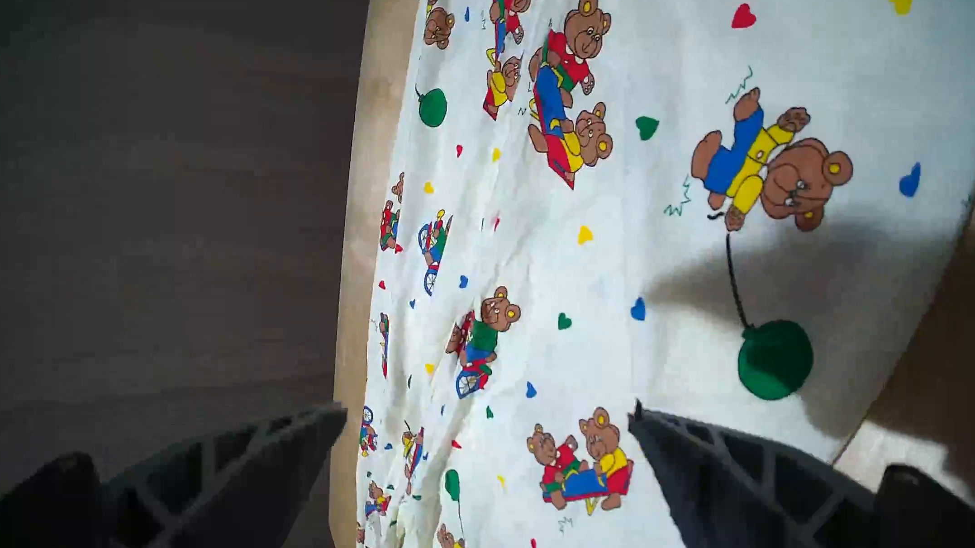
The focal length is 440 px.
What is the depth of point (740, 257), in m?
0.14
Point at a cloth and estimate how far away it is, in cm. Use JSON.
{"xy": [788, 56], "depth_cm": 12.4}
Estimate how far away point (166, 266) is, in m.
0.96
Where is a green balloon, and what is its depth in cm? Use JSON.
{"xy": [776, 358], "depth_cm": 13.5}
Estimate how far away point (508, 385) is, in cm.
26.1
